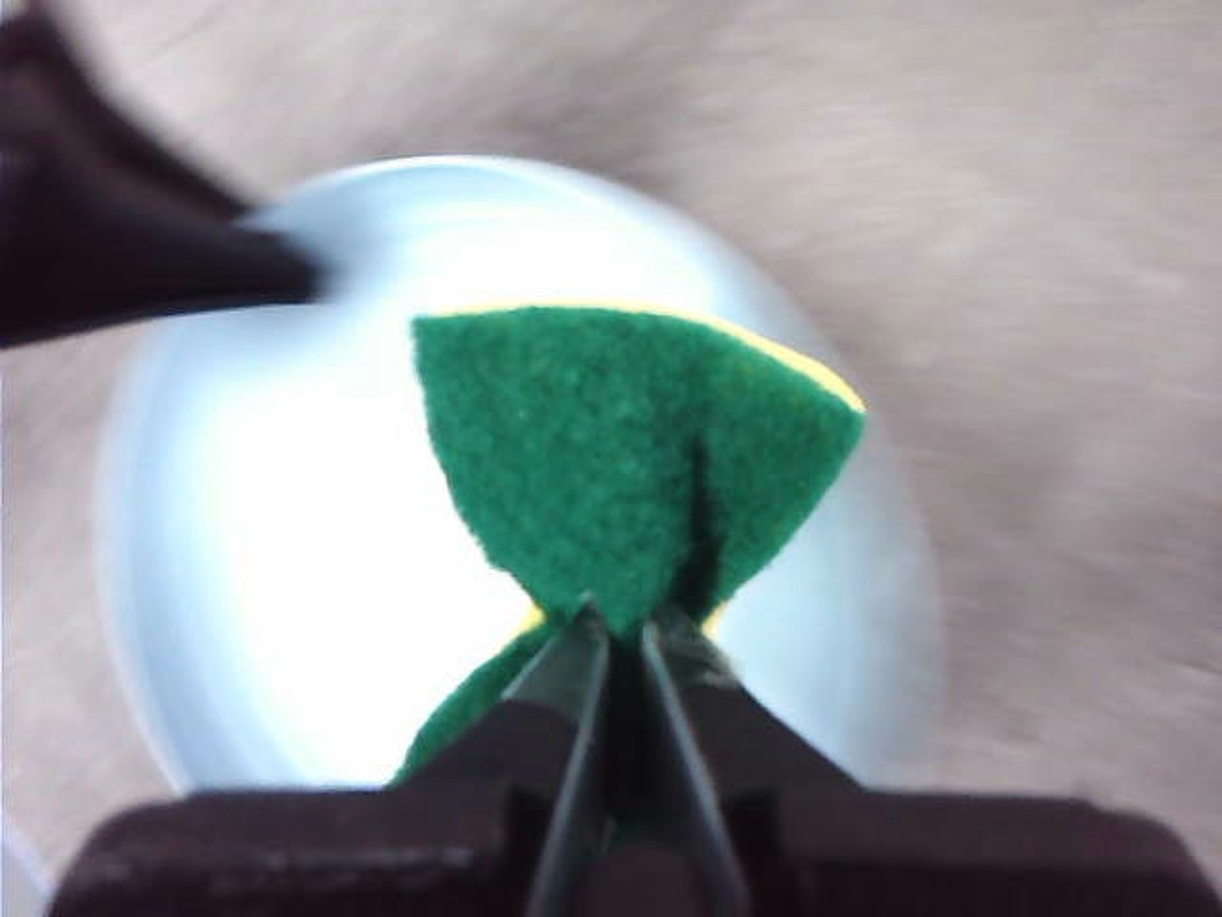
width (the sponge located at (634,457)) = 6.3 centimeters.
